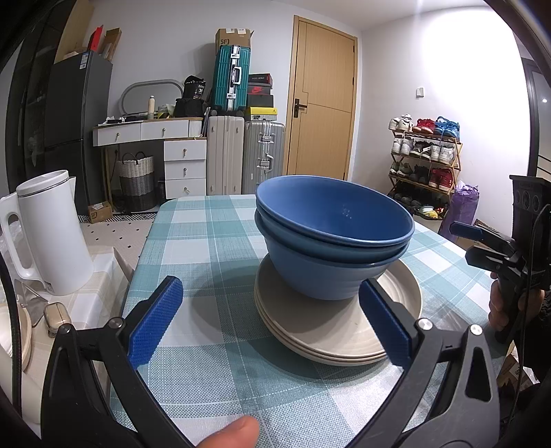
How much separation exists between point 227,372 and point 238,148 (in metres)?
2.113

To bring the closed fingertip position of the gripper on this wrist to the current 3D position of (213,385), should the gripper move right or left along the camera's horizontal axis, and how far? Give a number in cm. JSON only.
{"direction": "left", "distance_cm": 6.0}

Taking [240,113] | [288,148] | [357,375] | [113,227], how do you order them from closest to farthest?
1. [357,375]
2. [113,227]
3. [240,113]
4. [288,148]

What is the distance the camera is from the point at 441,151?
1606mm

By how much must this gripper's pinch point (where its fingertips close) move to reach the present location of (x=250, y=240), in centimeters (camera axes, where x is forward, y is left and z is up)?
(34.5, 4.7, -1.9)

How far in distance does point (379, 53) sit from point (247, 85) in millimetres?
2321

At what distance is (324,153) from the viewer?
3113mm

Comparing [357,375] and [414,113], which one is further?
[414,113]

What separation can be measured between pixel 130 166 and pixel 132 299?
1.993 metres

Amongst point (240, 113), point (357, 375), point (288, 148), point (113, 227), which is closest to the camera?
point (357, 375)

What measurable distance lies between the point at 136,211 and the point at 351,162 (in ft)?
10.626

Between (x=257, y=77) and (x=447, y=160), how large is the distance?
7.608 feet

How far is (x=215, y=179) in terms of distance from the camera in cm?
213.3

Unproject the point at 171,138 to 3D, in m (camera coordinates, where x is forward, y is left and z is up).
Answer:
(1.804, 0.967, 0.760)

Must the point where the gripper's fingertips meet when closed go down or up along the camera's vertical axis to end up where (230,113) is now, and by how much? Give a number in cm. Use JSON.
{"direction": "up", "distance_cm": 111.9}

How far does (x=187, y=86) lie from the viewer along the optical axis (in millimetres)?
1757

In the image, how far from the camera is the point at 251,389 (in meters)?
0.167

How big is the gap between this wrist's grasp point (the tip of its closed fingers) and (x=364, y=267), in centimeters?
9.6

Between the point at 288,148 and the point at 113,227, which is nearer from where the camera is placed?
the point at 113,227

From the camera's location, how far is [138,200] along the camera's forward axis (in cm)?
187.8

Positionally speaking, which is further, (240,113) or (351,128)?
(351,128)

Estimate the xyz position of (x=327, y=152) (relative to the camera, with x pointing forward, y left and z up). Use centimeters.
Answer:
(312.0, -88.0, 100.2)

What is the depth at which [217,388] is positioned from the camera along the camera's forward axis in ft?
0.533

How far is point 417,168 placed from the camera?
2.054 m

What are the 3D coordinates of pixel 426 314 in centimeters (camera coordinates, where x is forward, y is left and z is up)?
(26.9, -27.4, -17.1)

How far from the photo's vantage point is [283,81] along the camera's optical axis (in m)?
2.479

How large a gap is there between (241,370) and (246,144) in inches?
84.34
